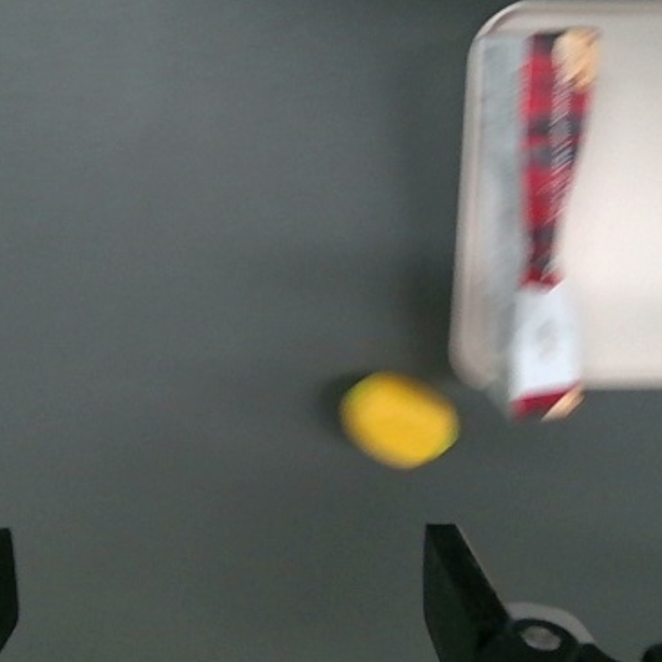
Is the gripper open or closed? The gripper is open.
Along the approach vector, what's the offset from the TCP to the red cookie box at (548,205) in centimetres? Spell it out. Thirty-two centimetres
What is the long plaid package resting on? It is resting on a pale tray, with one end sticking out over the edge.
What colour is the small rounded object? It is yellow.
